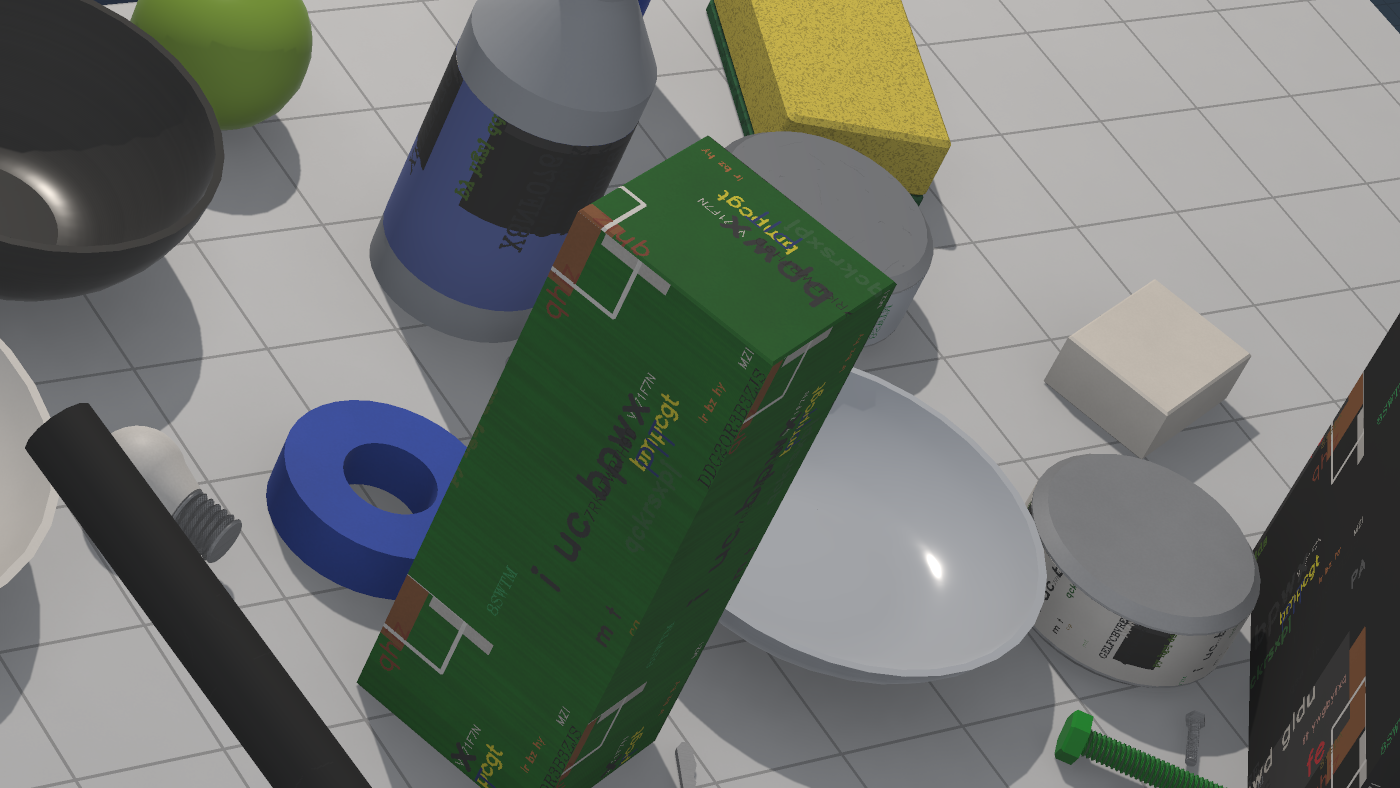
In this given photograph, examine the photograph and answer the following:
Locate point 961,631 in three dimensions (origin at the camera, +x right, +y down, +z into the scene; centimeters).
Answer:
(8.7, 7.9, 164.9)

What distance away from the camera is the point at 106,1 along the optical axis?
6.847 ft

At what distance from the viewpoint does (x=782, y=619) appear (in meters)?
1.633

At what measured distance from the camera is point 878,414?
1699 millimetres

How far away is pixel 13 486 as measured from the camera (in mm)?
1515

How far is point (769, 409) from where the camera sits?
142.7 centimetres

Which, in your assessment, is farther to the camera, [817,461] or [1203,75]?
[1203,75]

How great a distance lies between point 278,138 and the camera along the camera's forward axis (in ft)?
5.667

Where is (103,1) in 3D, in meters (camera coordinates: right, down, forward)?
(-0.251, -0.165, 2.086)

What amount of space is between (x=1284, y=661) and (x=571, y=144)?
11.73 inches

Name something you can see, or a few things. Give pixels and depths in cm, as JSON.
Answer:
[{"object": "bolt", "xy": [1194, 728], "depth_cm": 167.0}]

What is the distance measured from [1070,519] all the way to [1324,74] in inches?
15.64

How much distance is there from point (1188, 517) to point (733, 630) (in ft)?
0.633

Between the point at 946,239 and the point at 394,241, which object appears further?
the point at 946,239

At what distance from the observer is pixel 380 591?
5.159ft

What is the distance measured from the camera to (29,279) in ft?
5.141

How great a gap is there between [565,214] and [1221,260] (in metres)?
0.336

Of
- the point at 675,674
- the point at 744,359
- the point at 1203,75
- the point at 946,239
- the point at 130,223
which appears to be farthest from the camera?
the point at 1203,75
